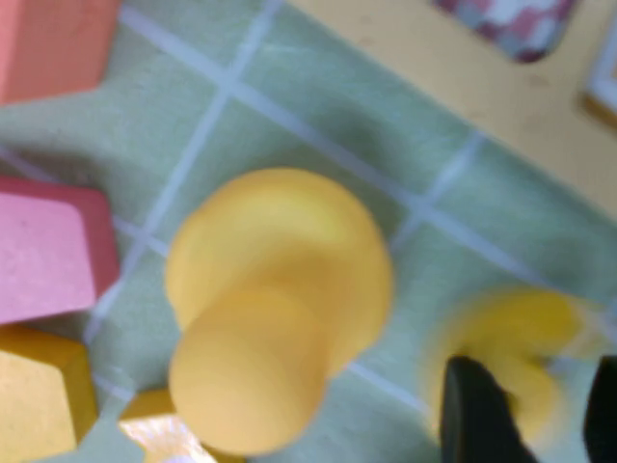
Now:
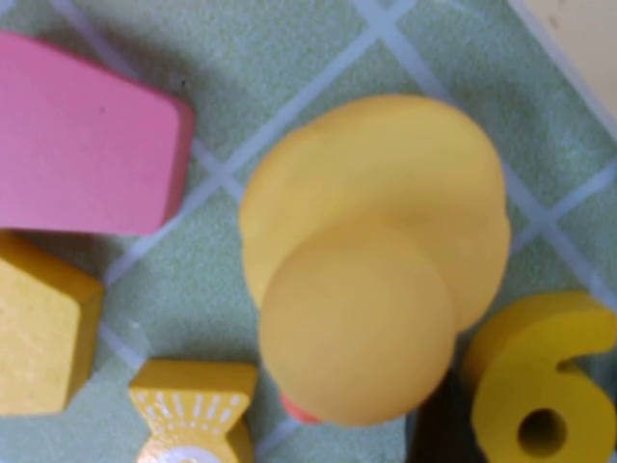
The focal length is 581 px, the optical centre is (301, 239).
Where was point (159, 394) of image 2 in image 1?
[140, 423]
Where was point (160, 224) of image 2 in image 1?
[96, 296]
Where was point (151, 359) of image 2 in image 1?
[138, 392]
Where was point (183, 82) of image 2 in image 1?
[88, 175]
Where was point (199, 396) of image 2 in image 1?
[170, 418]
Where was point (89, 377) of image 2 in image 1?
[97, 415]
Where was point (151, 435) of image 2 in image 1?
[146, 453]
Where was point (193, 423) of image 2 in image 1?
[172, 439]
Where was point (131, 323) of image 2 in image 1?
[115, 369]
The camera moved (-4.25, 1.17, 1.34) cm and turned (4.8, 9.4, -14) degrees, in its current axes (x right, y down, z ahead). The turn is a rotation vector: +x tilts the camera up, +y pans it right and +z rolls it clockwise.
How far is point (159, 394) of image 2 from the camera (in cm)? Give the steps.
Match in image 1: (140, 423)
Lens distortion: small
Corrected for the turn = (140, 423) rotated by (-4.8, -9.4, 14) degrees = (-26, 431)
Disparity in x = -26 − 159 = -185 px
Pixels from centre = -26 − 301 = -327 px
Depth = (focal length × move right − pixels from centre × move ahead) / disparity = (581 × (-4.25) − (-327) × 1.34) / (-185) = (-2469.25 − (-438.18)) / (-185) = -2031.07 / (-185) = 11.0 cm
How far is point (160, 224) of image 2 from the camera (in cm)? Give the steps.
Match in image 1: (96, 296)
Lens distortion: small
Corrected for the turn = (96, 296) rotated by (-4.8, -9.4, 14) degrees = (-35, 283)
Disparity in x = -35 − 160 = -195 px
Pixels from centre = -35 − 301 = -336 px
Depth = (focal length × move right − pixels from centre × move ahead) / disparity = (581 × (-4.25) − (-336) × 1.34) / (-195) = (-2469.25 − (-450.24)) / (-195) = -2019.01 / (-195) = 10.4 cm
